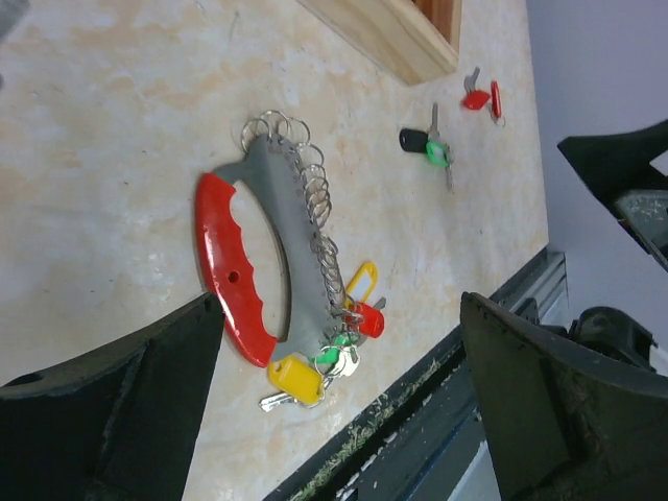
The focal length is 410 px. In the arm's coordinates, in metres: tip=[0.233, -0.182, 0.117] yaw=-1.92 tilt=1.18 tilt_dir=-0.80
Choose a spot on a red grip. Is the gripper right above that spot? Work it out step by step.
Red grip: pixel (223, 261)
Spot straight below the gripper: (202, 301)
Error right in the image ≈ 0.008 m
Error up in the image ≈ 0.022 m
Image right, in the arm's axes = (cos(yaw), sin(yaw)) = (cos(-1.92), sin(-1.92)) = (-0.342, -0.940)
Image up, in the arm's axes = (-sin(yaw), cos(yaw)) = (0.940, -0.342)
Move = error right × image right + error up × image up = 0.008 × (-0.342, -0.940) + 0.022 × (0.940, -0.342) = (0.018, -0.015) m
New position = tip + move = (0.233, -0.182) + (0.018, -0.015) = (0.251, -0.197) m
Length of the move = √(0.018² + (-0.015)²) = 0.023 m
Lined up (within 0.02 m)? 0.023 ≥ 0.02, so no
